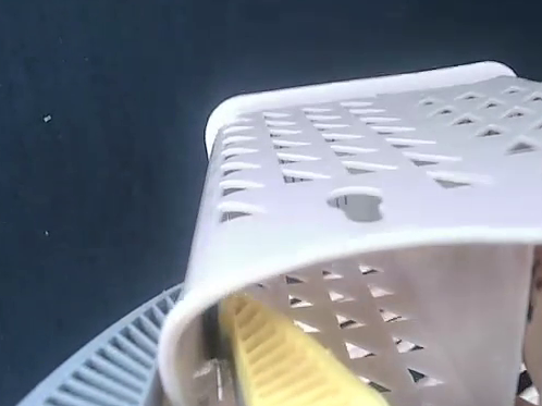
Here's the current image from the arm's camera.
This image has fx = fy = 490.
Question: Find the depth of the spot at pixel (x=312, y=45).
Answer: 8.7 inches.

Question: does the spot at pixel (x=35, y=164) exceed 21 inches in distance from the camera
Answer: Nope.

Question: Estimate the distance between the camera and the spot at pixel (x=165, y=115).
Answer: 8.8 inches.

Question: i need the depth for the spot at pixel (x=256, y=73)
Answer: 8.8 inches.

